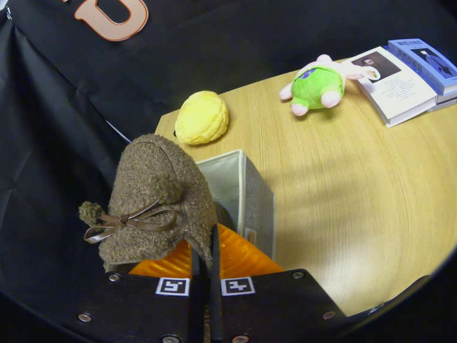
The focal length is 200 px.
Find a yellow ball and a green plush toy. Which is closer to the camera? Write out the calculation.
Yellow ball: at (202, 118), depth ≈ 49.9 cm
Green plush toy: at (314, 89), depth ≈ 35.2 cm
Comparison: 35.2 < 49.9
Answer: green plush toy
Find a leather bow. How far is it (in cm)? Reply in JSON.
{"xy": [132, 218], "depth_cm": 11.4}
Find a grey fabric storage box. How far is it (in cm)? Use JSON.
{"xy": [242, 193], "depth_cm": 21.3}
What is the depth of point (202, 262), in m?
0.092
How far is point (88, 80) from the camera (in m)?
0.781
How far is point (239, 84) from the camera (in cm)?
72.2
